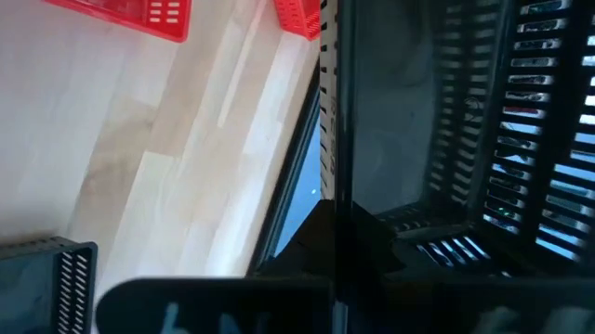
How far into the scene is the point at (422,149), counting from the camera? 19.6 centimeters.
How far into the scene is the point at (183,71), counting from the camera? 33.4 centimeters.
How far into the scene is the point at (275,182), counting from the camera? 51.8 centimeters.
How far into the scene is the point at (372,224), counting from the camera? 8.4 centimeters.
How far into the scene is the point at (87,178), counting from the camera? 28.7 centimeters.
